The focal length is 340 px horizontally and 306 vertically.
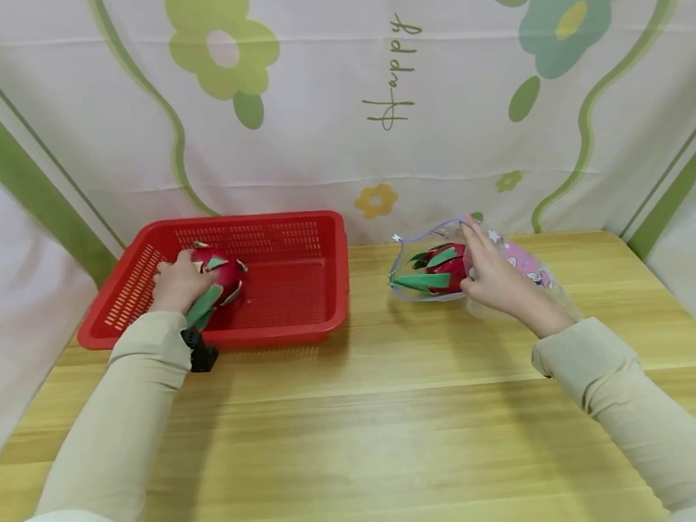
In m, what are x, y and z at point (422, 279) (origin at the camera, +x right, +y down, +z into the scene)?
(0.113, 0.030, 0.500)

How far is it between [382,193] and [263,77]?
0.857ft

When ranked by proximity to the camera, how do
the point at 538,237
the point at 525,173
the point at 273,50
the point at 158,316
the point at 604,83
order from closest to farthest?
the point at 158,316 < the point at 273,50 < the point at 604,83 < the point at 525,173 < the point at 538,237

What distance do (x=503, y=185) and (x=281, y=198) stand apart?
1.276 ft

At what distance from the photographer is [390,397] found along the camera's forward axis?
45.8 centimetres

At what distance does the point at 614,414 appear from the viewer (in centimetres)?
27.6

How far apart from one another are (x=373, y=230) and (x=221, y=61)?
1.198 ft

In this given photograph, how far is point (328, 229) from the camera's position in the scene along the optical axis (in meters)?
0.603

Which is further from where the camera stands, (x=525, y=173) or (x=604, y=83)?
(x=525, y=173)

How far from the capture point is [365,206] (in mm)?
603

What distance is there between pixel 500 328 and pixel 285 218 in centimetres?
41.4

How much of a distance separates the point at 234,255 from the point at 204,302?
0.171m

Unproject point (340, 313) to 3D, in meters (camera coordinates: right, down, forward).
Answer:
(-0.009, 0.076, 0.441)

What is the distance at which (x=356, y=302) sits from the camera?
58.6cm

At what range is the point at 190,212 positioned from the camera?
60.0cm

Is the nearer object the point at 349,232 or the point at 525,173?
the point at 525,173

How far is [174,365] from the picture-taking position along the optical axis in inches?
12.96

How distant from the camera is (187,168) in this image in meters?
0.538

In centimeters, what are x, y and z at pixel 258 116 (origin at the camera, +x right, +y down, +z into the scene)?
(-12.0, -21.7, 46.2)

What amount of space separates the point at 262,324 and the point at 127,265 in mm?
226

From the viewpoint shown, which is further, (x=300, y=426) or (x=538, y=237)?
(x=538, y=237)

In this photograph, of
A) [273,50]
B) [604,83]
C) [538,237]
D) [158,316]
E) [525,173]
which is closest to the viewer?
[158,316]

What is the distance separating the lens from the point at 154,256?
0.593 meters
